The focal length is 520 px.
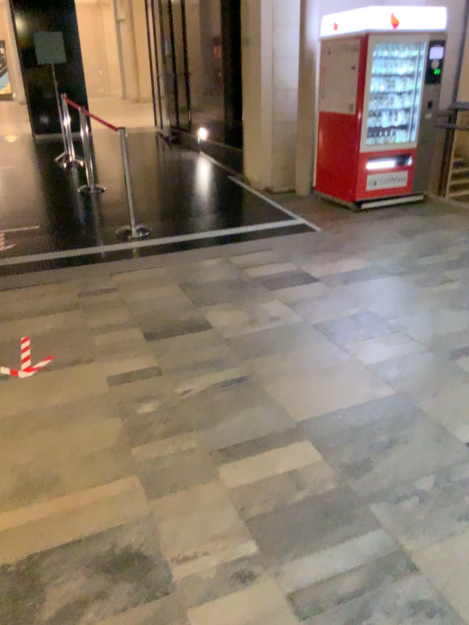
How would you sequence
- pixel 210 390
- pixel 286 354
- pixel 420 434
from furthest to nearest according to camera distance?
1. pixel 286 354
2. pixel 210 390
3. pixel 420 434

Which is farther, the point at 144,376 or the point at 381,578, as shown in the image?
the point at 144,376

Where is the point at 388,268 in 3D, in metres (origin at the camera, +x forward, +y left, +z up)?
(4.33, -1.30, 0.31)

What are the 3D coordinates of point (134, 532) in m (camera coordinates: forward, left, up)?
(1.88, 0.36, -0.82)

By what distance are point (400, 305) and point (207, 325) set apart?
4.48 feet

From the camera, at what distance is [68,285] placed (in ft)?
13.5

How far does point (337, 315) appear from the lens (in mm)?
3504

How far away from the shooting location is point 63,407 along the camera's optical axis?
8.55 feet

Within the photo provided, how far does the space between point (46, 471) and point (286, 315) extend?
1.88 m

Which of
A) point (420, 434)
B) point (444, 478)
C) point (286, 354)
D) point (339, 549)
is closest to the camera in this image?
point (339, 549)

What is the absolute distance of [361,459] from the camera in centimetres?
220

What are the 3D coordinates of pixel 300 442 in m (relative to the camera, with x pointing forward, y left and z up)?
(2.32, -0.30, -0.61)

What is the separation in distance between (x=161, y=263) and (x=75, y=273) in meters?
0.73

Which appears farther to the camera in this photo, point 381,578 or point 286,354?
point 286,354

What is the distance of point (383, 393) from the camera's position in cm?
266

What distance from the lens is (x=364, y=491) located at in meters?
2.04

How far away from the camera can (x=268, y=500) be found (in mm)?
2004

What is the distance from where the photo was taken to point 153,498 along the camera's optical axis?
2031mm

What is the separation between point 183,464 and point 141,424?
356 mm

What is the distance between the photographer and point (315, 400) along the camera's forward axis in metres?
2.61

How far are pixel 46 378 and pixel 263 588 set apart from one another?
1.73 m

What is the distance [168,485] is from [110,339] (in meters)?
1.38
